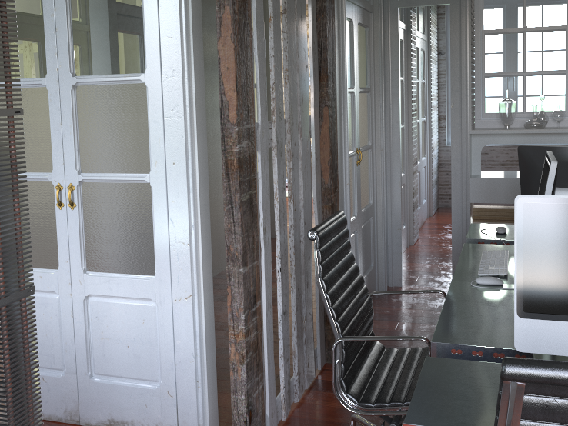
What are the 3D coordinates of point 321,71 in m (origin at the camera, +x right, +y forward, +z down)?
(0.20, 3.62, -0.76)

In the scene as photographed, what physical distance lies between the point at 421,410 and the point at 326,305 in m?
0.79

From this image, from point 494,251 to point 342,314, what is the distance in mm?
1059

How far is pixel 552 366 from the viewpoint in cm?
121

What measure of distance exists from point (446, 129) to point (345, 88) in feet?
16.7

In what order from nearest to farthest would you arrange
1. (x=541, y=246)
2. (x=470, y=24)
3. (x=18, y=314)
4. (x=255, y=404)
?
(x=18, y=314) < (x=541, y=246) < (x=255, y=404) < (x=470, y=24)

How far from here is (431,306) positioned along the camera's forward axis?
4845 mm

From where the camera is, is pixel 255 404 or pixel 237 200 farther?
pixel 255 404

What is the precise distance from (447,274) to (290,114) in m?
2.96

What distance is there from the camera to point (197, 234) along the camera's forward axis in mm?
2914

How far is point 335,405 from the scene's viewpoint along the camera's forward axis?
3386 mm

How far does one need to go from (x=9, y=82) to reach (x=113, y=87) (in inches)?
59.2

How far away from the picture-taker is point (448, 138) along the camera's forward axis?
8.83 m

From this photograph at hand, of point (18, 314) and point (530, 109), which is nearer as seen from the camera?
point (18, 314)

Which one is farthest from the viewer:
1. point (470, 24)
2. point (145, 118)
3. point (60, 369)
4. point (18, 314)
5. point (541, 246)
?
point (470, 24)

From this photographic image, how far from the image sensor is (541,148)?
3365 millimetres

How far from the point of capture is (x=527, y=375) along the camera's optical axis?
122 centimetres

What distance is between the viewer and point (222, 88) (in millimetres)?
2447

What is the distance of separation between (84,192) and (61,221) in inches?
7.1

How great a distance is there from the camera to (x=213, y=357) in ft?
10.1

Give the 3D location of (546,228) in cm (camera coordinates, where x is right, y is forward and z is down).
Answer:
(70, 182, 4)

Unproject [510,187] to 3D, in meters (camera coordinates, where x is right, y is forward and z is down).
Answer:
(1.65, 4.96, -0.19)

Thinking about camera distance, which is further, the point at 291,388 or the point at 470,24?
the point at 470,24
